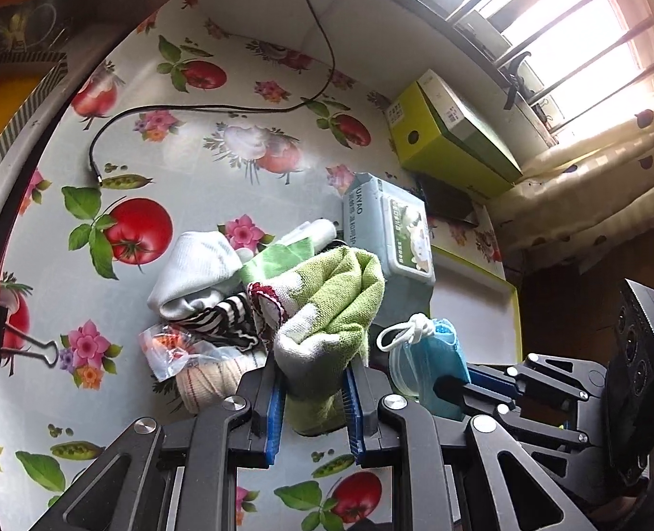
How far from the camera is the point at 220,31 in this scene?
1.192 feet

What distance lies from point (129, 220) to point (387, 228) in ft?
0.843

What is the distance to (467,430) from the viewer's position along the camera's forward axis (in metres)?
0.067

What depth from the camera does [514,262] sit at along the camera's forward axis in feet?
2.837

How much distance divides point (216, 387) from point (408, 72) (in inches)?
23.11

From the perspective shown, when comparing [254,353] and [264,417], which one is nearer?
[264,417]

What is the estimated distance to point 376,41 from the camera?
1.334 ft

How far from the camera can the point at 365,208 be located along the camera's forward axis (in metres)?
0.320

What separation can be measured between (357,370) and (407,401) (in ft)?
0.073

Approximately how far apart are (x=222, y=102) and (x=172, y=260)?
0.245 meters

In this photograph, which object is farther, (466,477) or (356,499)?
(356,499)

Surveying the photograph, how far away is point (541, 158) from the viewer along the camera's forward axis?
0.536 m

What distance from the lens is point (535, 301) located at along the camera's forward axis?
0.964 metres

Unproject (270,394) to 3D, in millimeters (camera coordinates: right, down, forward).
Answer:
(-17, 39, 82)

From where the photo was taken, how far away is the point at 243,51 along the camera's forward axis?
383 mm

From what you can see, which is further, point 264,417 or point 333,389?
point 333,389

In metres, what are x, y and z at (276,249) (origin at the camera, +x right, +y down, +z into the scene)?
(-0.042, -0.013, 0.246)
